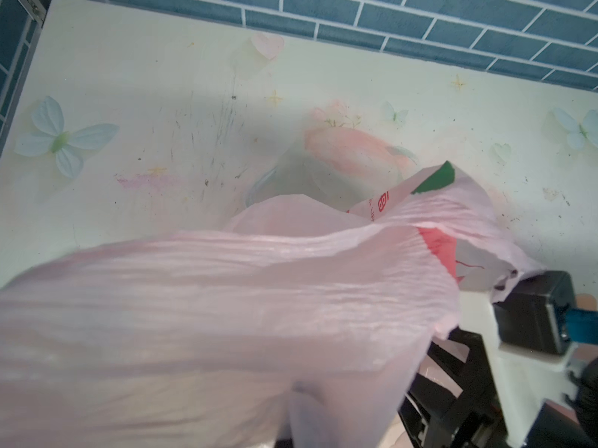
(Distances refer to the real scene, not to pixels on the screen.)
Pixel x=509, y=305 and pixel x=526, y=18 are 546 mm apart.
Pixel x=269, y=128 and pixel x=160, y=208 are 180 mm apart.
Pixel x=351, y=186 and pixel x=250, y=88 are 205 mm apart.
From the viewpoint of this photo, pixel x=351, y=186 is 373 mm away.
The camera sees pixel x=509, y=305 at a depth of 123 mm.
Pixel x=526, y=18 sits 433 mm from the camera.
